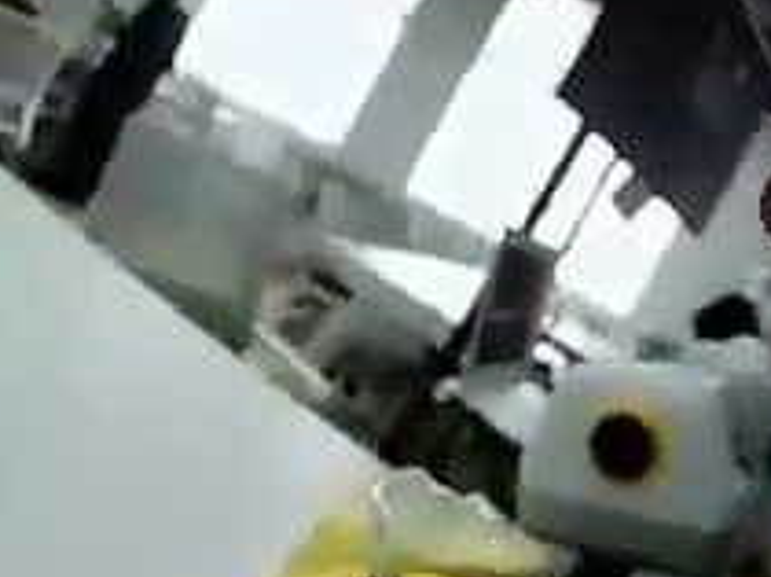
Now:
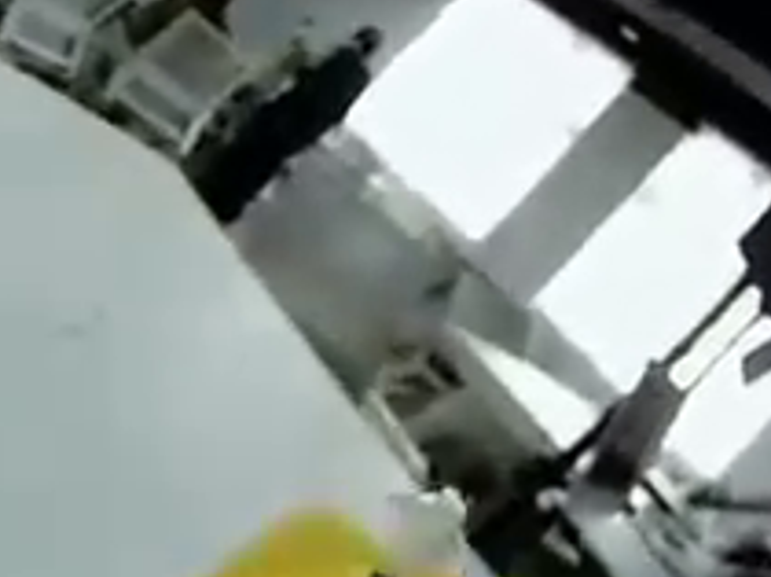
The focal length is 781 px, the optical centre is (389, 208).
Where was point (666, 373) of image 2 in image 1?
[529, 236]
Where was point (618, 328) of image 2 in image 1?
[492, 193]
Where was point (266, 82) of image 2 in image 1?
[86, 51]
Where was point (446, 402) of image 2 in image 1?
[340, 314]
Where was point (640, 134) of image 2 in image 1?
[469, 1]
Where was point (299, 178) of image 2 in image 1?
[141, 135]
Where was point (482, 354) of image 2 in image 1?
[365, 257]
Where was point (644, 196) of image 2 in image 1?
[488, 59]
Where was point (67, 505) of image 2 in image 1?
out of view
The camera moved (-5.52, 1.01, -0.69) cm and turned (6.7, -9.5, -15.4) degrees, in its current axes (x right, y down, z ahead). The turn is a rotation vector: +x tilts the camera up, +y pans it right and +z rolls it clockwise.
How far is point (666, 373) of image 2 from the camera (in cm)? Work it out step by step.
In image 1: (529, 236)
Lens distortion: too large to triangulate
Depth ≈ 113.0 cm
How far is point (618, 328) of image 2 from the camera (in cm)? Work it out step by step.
In image 1: (492, 193)
Lens distortion: too large to triangulate
Depth ≈ 480.3 cm
